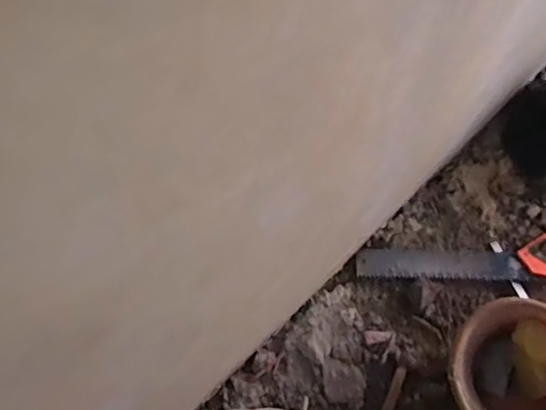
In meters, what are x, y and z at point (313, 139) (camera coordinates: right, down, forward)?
(0.045, -0.074, 0.682)

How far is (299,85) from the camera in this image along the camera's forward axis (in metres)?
0.586

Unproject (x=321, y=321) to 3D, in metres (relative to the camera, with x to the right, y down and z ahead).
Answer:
(0.114, 0.273, 1.450)

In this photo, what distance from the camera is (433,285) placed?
1.475 metres

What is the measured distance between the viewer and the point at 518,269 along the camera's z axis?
1.481 meters

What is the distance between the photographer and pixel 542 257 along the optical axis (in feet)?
4.891

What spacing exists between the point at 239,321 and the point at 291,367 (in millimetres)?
163

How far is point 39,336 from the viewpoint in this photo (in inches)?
21.94

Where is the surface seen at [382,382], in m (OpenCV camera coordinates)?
(0.251, 0.403, 1.407)

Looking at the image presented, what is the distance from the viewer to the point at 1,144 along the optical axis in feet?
1.091

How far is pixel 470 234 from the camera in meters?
1.530

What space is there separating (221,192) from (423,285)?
975mm

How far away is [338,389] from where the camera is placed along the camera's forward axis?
4.593 ft

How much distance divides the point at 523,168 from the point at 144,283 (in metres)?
1.211

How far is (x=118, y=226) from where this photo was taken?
529mm

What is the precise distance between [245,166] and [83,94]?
0.282 meters
